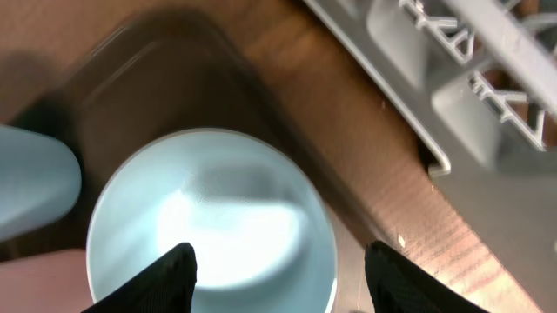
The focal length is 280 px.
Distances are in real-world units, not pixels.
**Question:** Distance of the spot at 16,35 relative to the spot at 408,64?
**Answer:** 26.1 cm

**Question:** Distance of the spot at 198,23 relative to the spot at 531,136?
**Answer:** 18.3 cm

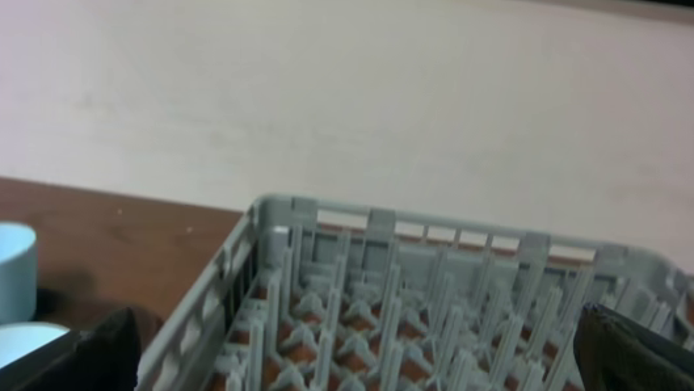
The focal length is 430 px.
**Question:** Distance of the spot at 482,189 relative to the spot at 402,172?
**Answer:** 12.3 cm

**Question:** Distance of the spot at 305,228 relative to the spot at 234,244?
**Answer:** 13.0 cm

